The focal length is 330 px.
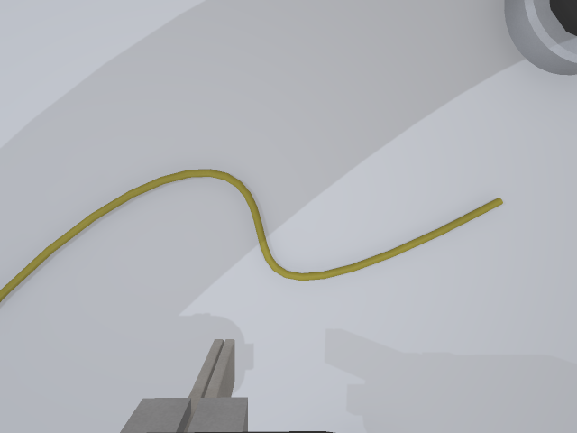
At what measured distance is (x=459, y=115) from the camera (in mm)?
222

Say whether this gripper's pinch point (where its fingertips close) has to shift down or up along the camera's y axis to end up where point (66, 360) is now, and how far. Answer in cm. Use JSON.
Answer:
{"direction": "down", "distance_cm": 2.8}

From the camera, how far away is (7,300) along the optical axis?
0.21 m

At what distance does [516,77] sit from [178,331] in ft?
0.93

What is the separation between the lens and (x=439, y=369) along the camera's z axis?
22.9 centimetres

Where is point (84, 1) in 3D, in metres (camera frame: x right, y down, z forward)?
(-0.128, -0.135, 0.207)

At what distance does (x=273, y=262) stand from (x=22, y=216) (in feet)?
0.54

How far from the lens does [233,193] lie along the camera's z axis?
217 mm

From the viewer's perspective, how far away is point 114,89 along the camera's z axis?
21.0 cm

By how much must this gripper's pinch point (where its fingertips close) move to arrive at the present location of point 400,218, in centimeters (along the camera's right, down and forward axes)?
(10.5, -6.5, 7.2)

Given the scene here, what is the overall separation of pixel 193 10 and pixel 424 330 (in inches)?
10.27

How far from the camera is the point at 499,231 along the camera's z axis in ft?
0.74

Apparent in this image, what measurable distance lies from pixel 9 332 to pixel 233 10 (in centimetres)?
25.4

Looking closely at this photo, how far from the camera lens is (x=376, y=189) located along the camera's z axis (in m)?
0.22

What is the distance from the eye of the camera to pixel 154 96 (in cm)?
21.2

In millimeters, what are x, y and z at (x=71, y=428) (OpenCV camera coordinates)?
(-144, 140, 219)

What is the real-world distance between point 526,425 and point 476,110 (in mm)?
224

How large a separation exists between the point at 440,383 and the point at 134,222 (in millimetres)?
235

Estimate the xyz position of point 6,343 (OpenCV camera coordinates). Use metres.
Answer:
(-0.183, 0.082, 0.215)

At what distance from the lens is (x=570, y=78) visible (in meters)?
0.22

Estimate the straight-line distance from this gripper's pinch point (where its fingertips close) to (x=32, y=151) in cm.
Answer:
18.1

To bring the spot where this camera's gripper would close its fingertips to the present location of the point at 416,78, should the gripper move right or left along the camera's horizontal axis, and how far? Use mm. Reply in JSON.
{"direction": "right", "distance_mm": 114}
